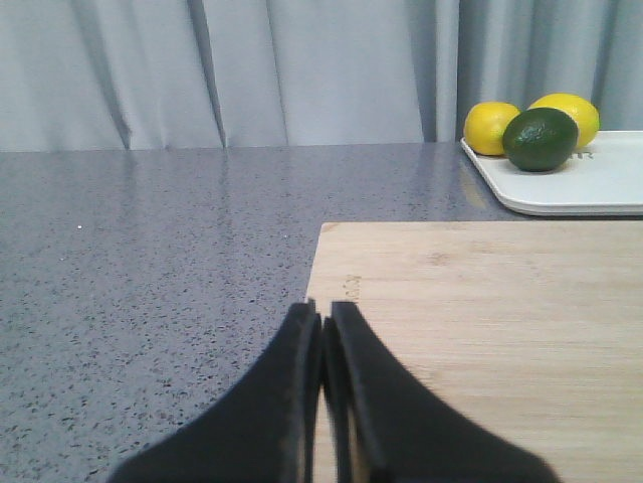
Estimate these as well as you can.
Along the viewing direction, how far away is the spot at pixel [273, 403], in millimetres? Roughly 74 mm.
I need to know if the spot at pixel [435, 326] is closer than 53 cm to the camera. yes
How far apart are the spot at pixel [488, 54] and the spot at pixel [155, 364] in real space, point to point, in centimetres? 58.8 cm
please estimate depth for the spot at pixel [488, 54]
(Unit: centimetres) About 66.1 cm.
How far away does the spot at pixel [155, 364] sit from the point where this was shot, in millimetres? Estimated at 255 mm.
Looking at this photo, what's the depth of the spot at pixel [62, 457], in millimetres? The camera is 202 mm from the spot at pixel [62, 457].
